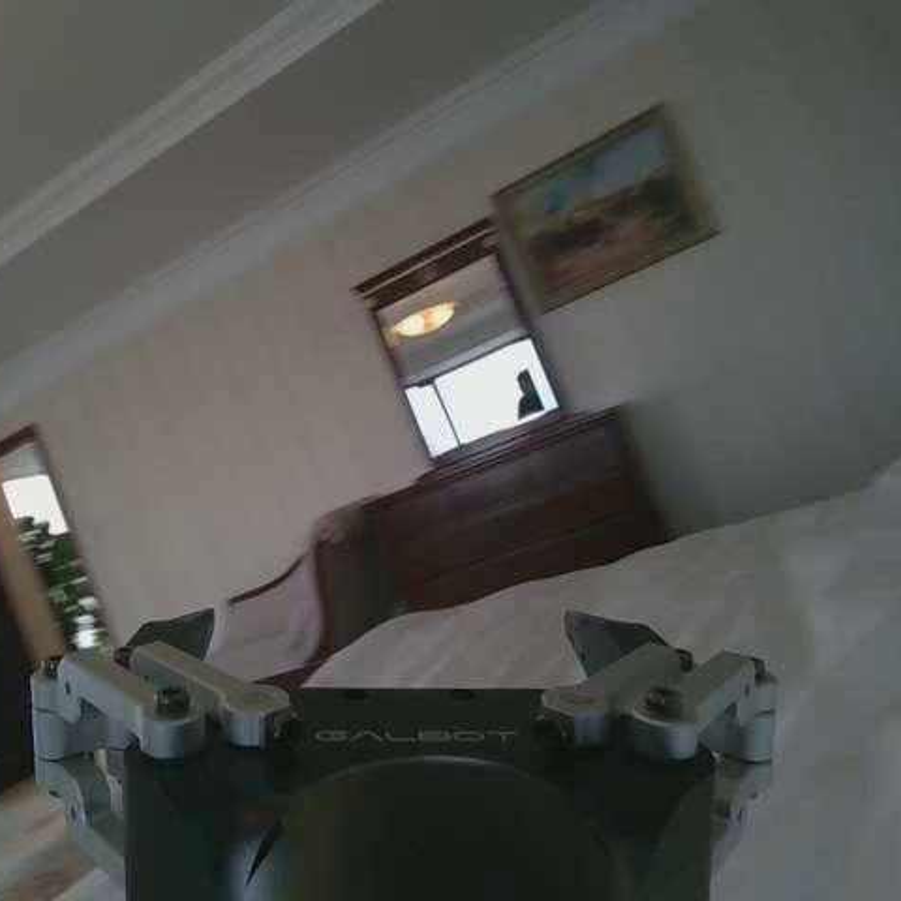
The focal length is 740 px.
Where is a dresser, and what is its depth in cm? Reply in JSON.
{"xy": [515, 519], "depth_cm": 305.5}
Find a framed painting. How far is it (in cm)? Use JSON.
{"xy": [601, 203], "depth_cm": 325.3}
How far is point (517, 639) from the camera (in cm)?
115.2
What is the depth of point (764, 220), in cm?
302.3
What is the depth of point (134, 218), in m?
3.35
